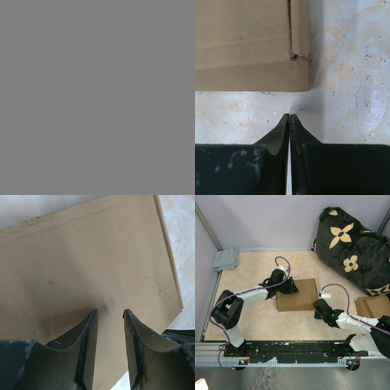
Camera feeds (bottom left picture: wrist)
Say which is more distant from the camera: pixel (x=125, y=235) or pixel (x=61, y=317).
(A) pixel (x=61, y=317)
(B) pixel (x=125, y=235)
Answer: (B) pixel (x=125, y=235)
Pixel (x=61, y=317) and the box lid @ (x=81, y=264): distance?
(A) 4.9 centimeters
(B) 9.1 centimeters
Answer: (A) 4.9 centimeters
Who's closer to the camera, pixel (x=18, y=320) or the box lid @ (x=81, y=264)?
(A) the box lid @ (x=81, y=264)
(B) pixel (x=18, y=320)
Answer: (B) pixel (x=18, y=320)
What's farther from the viewpoint: pixel (x=180, y=242) or pixel (x=142, y=301)?
(A) pixel (x=142, y=301)
(B) pixel (x=180, y=242)
Answer: (B) pixel (x=180, y=242)
What's the distance from my viewpoint to pixel (x=97, y=306)?
(A) 28.1 centimeters
(B) 15.3 centimeters
(C) 51.6 centimeters
Answer: (B) 15.3 centimeters
distance camera pixel (x=120, y=263)
(A) 10.7 centimeters
(B) 16.9 centimeters
(C) 6.7 centimeters
Answer: (B) 16.9 centimeters
